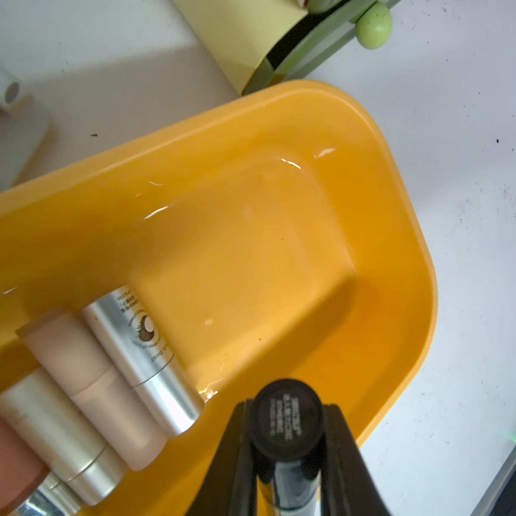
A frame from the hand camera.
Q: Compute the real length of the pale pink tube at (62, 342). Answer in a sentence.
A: I'd guess 0.084 m.
